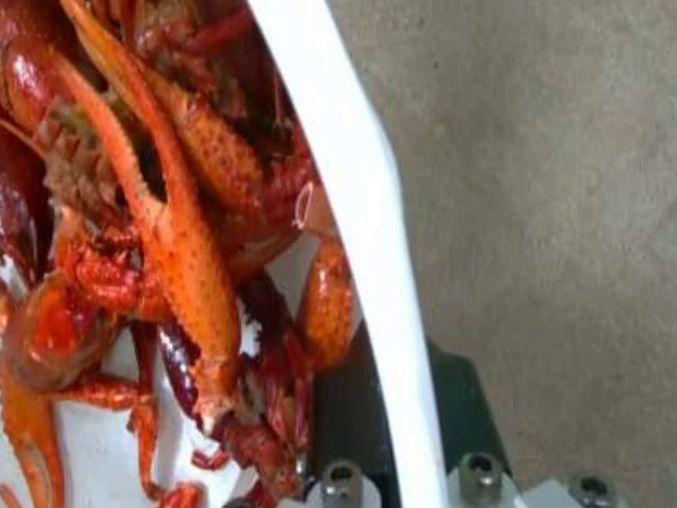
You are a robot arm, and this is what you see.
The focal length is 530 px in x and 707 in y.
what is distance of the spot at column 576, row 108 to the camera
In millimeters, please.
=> The camera is 662 mm from the spot at column 576, row 108.
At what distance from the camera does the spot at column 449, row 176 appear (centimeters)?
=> Roughly 74.2 cm from the viewpoint.
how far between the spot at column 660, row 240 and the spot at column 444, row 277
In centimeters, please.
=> 27.3 cm or so.
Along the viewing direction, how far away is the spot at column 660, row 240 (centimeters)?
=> Approximately 64.8 cm.
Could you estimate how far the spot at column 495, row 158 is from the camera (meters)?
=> The spot at column 495, row 158 sits about 0.713 m away.
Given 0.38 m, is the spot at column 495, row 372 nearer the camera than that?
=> no
